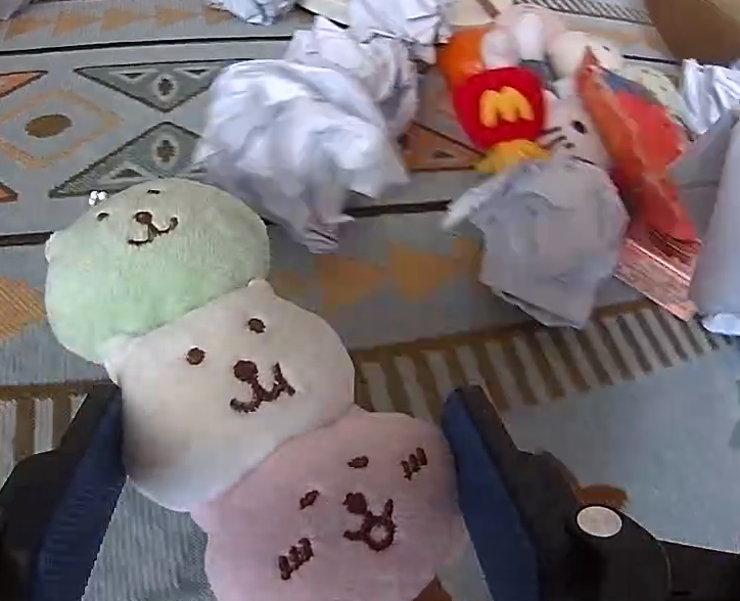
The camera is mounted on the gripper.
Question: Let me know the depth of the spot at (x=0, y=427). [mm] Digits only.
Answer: 148

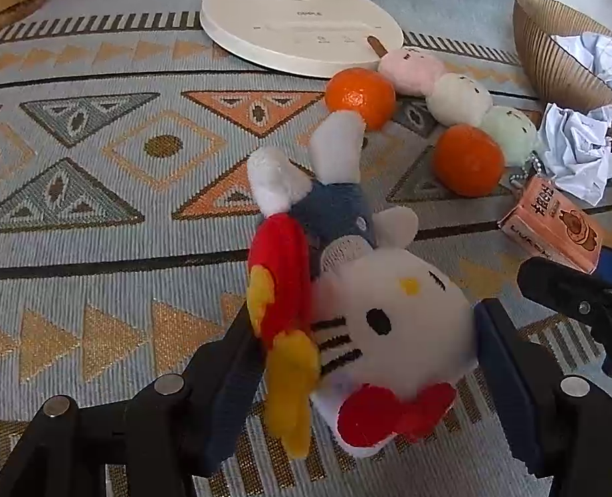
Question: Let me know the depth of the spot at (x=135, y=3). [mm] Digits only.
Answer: 262

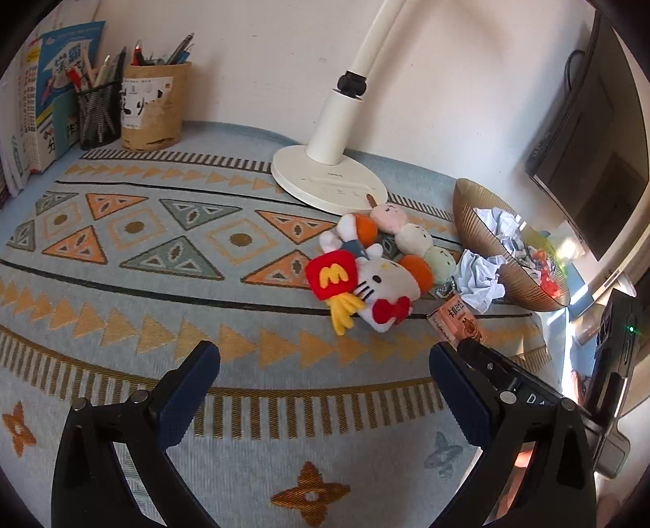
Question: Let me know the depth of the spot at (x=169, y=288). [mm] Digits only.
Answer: 152

